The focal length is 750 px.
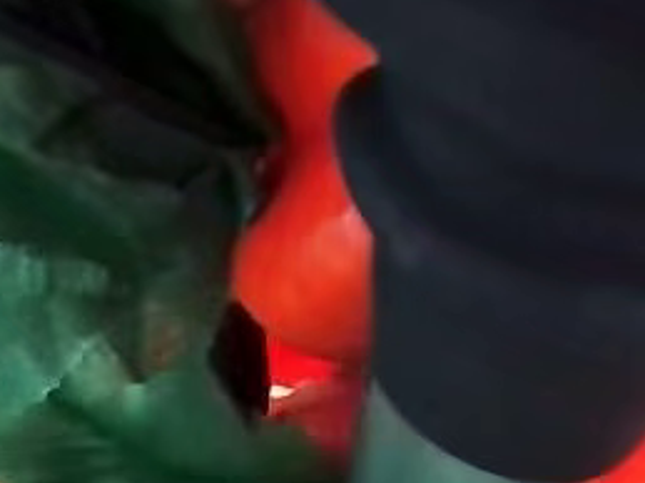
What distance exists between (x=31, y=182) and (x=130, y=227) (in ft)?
0.049

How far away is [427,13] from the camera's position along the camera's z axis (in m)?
0.062

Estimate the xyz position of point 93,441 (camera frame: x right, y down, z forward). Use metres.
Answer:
(-0.035, 0.030, 0.110)

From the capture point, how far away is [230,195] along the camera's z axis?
11.7 cm

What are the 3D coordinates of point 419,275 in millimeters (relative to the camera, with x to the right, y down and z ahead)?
(9, 3, 73)

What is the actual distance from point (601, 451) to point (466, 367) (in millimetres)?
19

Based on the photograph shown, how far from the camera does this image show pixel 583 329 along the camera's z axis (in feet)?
0.224

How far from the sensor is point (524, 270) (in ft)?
0.226

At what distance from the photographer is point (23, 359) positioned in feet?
0.341

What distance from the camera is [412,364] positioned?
7.9cm

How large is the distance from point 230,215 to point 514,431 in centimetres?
5.7

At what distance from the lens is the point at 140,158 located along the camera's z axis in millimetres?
112

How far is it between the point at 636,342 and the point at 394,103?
3.0 centimetres

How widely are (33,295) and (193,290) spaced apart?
23mm

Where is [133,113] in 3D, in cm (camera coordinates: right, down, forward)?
(-2.6, -1.7, 10.9)

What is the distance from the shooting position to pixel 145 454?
110 millimetres

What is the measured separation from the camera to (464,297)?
71 millimetres

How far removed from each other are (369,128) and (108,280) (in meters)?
0.052
